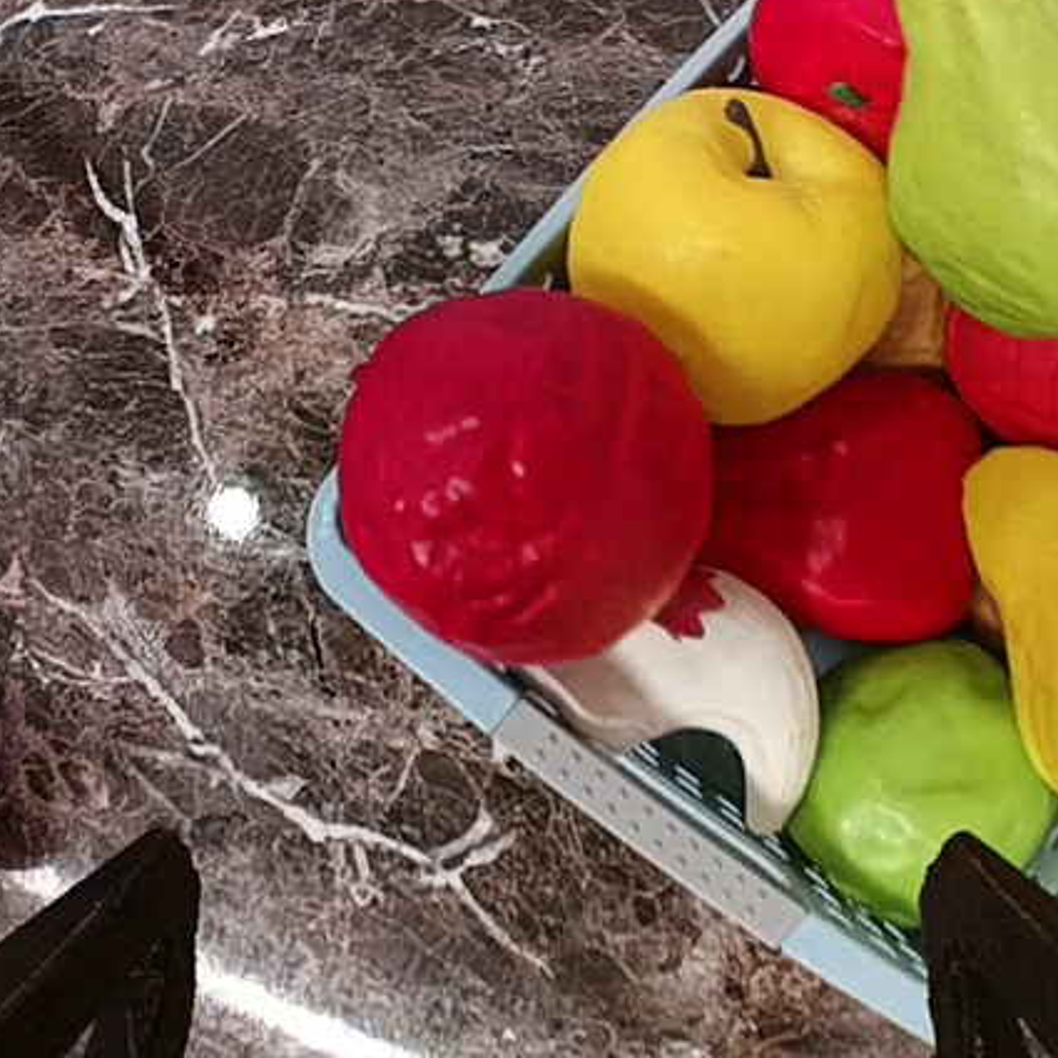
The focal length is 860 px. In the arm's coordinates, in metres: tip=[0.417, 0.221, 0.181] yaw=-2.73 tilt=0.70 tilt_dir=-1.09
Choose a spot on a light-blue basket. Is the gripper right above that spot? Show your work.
Light-blue basket: at (668, 797)
Where the gripper would land: (586, 805)
Gap right in the image: about 0.017 m
Gap up in the image: about 0.000 m
Image right, in the arm's axes = (cos(yaw), sin(yaw)) = (cos(-2.73), sin(-2.73)) = (-0.916, -0.400)
Image up, in the arm's axes = (-sin(yaw), cos(yaw)) = (0.400, -0.916)
Move = gap right * image right + gap up * image up = 0.017 * (-0.916, -0.400) + 0.000 * (0.400, -0.916) = (-0.016, -0.007) m
Goal = tip + move = (0.417, 0.221) + (-0.016, -0.007) = (0.401, 0.214) m
Length of the move = sqrt((-0.016)^2 + (-0.007)^2) = 0.017 m
Lined up (within 0.02 m)? 0.017 < 0.02, so yes
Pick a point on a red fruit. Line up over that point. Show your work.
Red fruit: at (524, 446)
Where the gripper would land: (586, 805)
Gap right in the image: about -0.007 m
Gap up in the image: about 0.063 m
Image right, in the arm's axes = (cos(yaw), sin(yaw)) = (cos(-2.73), sin(-2.73)) = (-0.916, -0.400)
Image up, in the arm's axes = (-sin(yaw), cos(yaw)) = (0.400, -0.916)
Move = gap right * image right + gap up * image up = -0.007 * (-0.916, -0.400) + 0.063 * (0.400, -0.916) = (0.032, -0.055) m
Goal = tip + move = (0.417, 0.221) + (0.032, -0.055) = (0.449, 0.166) m
Length of the move = sqrt(0.032^2 + (-0.055)^2) = 0.064 m
Lined up already (within 0.02 m)? 0.064 >= 0.02, so no
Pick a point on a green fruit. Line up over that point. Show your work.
Green fruit: at (1056, 143)
Where the gripper would land: (586, 805)
Gap right in the image: about 0.082 m
Gap up in the image: about 0.106 m
Image right, in the arm's axes = (cos(yaw), sin(yaw)) = (cos(-2.73), sin(-2.73)) = (-0.916, -0.400)
Image up, in the arm's axes = (-sin(yaw), cos(yaw)) = (0.400, -0.916)
Move = gap right * image right + gap up * image up = 0.082 * (-0.916, -0.400) + 0.106 * (0.400, -0.916) = (-0.033, -0.130) m
Goal = tip + move = (0.417, 0.221) + (-0.033, -0.130) = (0.384, 0.091) m
Length of the move = sqrt((-0.033)^2 + (-0.130)^2) = 0.134 m
Lined up already (within 0.02 m)? 0.134 >= 0.02, so no
